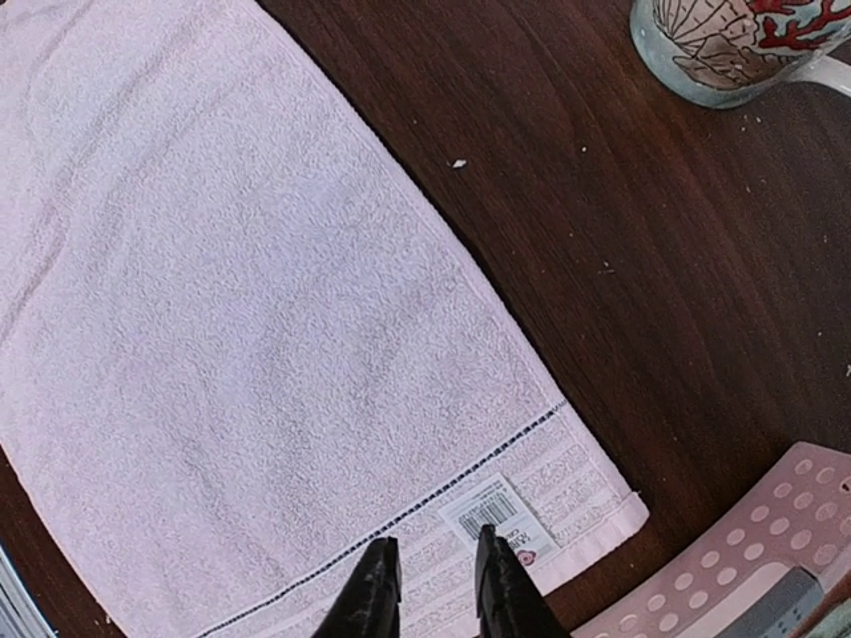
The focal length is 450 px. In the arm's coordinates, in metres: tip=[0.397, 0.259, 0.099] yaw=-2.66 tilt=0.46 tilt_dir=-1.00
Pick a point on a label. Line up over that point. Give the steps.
Label: pixel (495, 504)
Spot straight below the gripper: (448, 460)
Offset right in the image ≈ 0.019 m
Offset up in the image ≈ -0.020 m
Image right, in the arm's axes = (cos(yaw), sin(yaw)) = (cos(-2.66), sin(-2.66)) = (-0.886, -0.463)
Image up, in the arm's axes = (-sin(yaw), cos(yaw)) = (0.463, -0.886)
Move = offset right × image right + offset up × image up = 0.019 × (-0.886, -0.463) + (-0.020) × (0.463, -0.886) = (-0.026, 0.009) m
Goal = tip + move = (0.397, 0.259) + (-0.026, 0.009) = (0.371, 0.268) m
Length of the move = √((-0.026)² + 0.009²) = 0.028 m
Lined up before the move (within 0.02 m)? 0.028 ≥ 0.02, so no
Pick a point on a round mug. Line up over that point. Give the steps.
Round mug: pixel (716, 52)
Spot straight below the gripper: (448, 460)
Offset right in the image ≈ 0.108 m
Offset up in the image ≈ 0.155 m
Image right, in the arm's axes = (cos(yaw), sin(yaw)) = (cos(-2.66), sin(-2.66)) = (-0.886, -0.463)
Image up, in the arm's axes = (-sin(yaw), cos(yaw)) = (0.463, -0.886)
Move = offset right × image right + offset up × image up = 0.108 × (-0.886, -0.463) + 0.155 × (0.463, -0.886) = (-0.024, -0.187) m
Goal = tip + move = (0.397, 0.259) + (-0.024, -0.187) = (0.373, 0.072) m
Length of the move = √((-0.024)² + (-0.187)²) = 0.189 m
Lined up before the move (within 0.02 m)? 0.189 ≥ 0.02, so no
